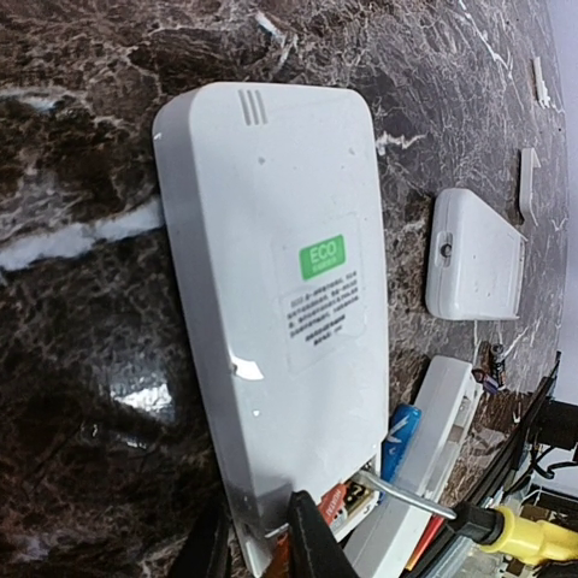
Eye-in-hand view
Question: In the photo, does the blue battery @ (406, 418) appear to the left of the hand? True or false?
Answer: False.

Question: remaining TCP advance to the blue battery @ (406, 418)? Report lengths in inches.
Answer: The blue battery @ (406, 418): 2.2 in.

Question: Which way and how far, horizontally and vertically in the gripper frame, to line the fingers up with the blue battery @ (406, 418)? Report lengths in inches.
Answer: Move 2.3 in to the right and 0.8 in down.

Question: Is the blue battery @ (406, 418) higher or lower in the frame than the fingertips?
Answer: The blue battery @ (406, 418) is higher in the frame.

